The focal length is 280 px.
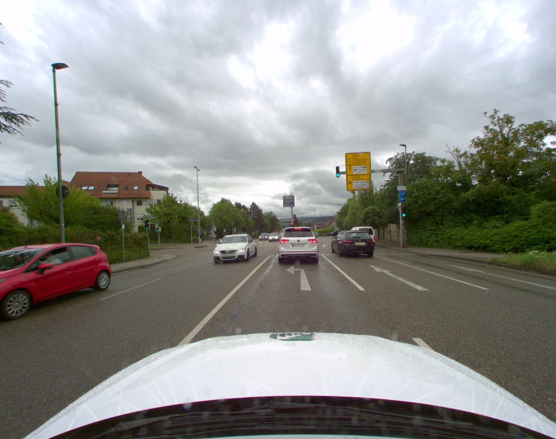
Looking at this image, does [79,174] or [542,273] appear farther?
[79,174]

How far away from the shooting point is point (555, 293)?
598 centimetres

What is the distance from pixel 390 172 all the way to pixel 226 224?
175 feet

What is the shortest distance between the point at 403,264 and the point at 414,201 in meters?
10.4

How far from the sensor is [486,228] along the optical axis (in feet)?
54.1

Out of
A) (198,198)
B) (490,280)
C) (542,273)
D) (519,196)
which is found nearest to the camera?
(490,280)

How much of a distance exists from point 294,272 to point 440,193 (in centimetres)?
1510

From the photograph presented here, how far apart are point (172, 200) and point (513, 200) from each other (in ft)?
155

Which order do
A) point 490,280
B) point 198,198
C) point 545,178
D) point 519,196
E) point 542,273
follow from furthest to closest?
point 198,198, point 545,178, point 519,196, point 542,273, point 490,280

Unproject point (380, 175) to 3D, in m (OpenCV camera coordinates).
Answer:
(8.18, -3.47, 21.85)

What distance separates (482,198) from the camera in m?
17.4

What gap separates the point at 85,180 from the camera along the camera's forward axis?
5514cm

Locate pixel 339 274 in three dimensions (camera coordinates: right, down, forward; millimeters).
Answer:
(1999, 1771, 8881)

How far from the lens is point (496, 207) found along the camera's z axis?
18977 millimetres

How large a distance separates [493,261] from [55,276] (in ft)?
48.2

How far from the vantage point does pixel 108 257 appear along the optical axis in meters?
8.47

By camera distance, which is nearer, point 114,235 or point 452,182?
point 114,235

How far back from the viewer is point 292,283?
7685 millimetres

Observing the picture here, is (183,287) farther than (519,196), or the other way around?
(519,196)

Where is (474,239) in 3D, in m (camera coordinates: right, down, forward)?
(12.14, 1.22, 16.57)

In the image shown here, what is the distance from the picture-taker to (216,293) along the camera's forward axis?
6.77m

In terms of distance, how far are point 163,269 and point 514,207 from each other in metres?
21.2

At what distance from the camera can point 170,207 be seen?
50.1 metres
